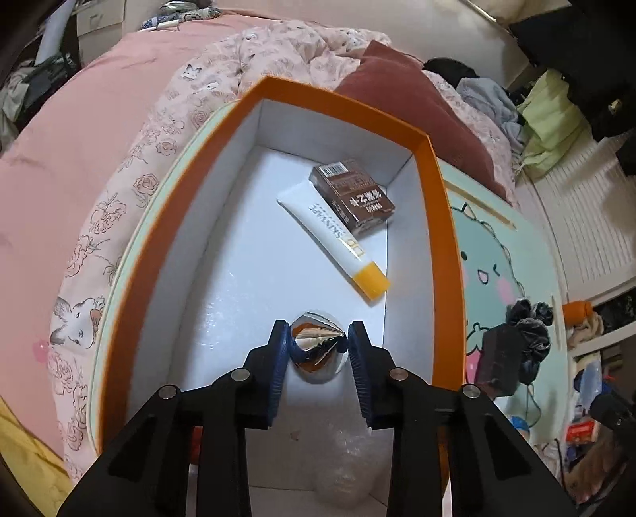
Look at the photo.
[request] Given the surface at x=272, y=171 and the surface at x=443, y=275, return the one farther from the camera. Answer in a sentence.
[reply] The surface at x=272, y=171 is farther.
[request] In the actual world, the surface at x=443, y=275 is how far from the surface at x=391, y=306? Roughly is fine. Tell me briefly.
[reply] Just about 48 mm.
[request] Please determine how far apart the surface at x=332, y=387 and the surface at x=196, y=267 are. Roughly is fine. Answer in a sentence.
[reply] The distance is about 102 mm.
